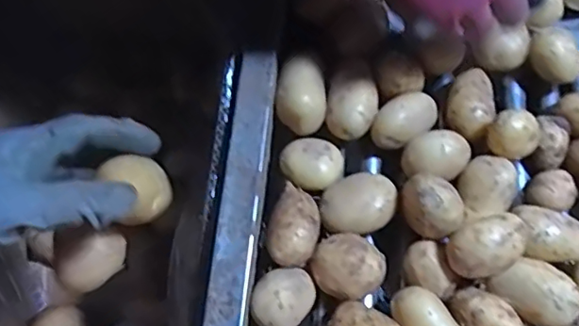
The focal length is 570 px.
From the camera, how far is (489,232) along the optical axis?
388mm

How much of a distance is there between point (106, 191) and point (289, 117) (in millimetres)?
165

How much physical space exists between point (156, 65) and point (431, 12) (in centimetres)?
43.2

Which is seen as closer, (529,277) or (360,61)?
(529,277)

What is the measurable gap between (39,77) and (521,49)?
1.740 feet

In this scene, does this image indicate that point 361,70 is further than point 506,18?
Yes

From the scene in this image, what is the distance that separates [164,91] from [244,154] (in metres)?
0.373

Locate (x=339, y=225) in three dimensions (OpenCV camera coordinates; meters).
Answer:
(0.037, 0.046, 0.416)

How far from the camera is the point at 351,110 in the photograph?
1.447 feet

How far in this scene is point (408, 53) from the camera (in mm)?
458

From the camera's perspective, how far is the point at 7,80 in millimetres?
665

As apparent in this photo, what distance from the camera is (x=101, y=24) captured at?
25.84 inches

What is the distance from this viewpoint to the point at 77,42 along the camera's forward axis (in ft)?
2.184

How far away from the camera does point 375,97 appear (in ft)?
1.481

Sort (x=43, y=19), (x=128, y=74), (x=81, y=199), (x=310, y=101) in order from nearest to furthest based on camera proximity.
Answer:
(x=81, y=199) → (x=310, y=101) → (x=43, y=19) → (x=128, y=74)

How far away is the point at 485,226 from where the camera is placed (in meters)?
0.390

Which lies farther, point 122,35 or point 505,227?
point 122,35

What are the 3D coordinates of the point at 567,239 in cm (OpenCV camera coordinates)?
(19.9, 5.5, 41.0)

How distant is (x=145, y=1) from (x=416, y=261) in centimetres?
42.9

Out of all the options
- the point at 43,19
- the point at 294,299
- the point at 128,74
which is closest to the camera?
the point at 294,299

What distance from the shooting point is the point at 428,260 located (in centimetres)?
40.7

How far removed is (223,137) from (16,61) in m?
0.364

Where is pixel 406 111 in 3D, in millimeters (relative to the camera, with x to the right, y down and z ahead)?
(90, -39, 440)
